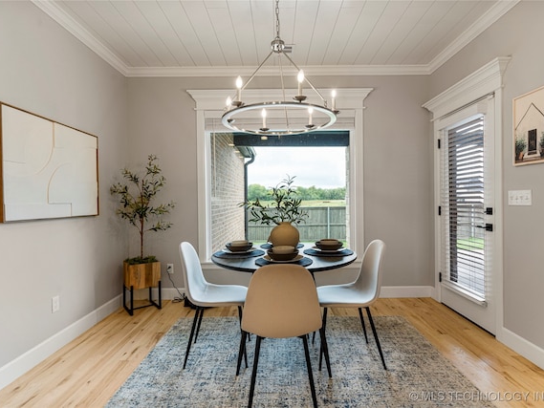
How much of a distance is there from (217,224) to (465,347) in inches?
109

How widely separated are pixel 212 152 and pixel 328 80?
158cm

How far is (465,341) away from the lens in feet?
8.56

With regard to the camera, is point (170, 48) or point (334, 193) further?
point (334, 193)

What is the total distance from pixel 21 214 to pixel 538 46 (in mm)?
3616

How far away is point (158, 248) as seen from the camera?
3811 millimetres

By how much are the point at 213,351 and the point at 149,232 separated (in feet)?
5.83

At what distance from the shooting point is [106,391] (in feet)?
6.63

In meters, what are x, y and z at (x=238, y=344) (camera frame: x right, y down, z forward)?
(-0.26, 1.12, 2.64)

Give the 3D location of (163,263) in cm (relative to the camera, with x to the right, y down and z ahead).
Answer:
(-124, 68, 382)

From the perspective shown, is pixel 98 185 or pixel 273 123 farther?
pixel 273 123

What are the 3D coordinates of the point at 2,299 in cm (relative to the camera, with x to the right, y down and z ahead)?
(-167, 59, 208)

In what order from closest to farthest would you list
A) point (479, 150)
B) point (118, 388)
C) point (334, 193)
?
point (118, 388)
point (479, 150)
point (334, 193)

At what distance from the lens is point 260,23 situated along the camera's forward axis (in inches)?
111

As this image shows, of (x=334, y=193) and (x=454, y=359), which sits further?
(x=334, y=193)

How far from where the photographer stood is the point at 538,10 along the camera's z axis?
218 cm

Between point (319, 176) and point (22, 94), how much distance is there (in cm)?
289

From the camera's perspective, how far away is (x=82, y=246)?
2.95 meters

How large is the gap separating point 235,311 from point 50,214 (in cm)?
190

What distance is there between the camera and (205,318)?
325 centimetres

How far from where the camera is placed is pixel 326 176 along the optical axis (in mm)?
4015

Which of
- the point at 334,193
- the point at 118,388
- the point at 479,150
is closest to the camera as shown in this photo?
the point at 118,388

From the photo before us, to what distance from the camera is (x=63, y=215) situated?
263 centimetres
